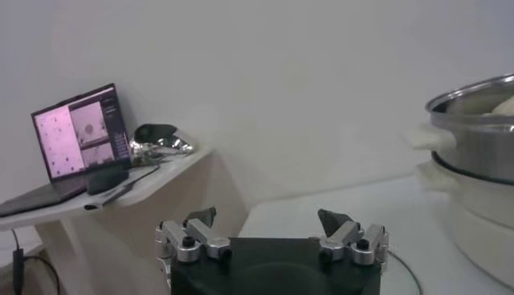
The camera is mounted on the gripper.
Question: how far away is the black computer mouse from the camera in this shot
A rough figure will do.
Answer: 22 inches

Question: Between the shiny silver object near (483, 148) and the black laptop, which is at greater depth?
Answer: the black laptop

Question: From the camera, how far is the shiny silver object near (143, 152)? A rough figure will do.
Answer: 29 inches

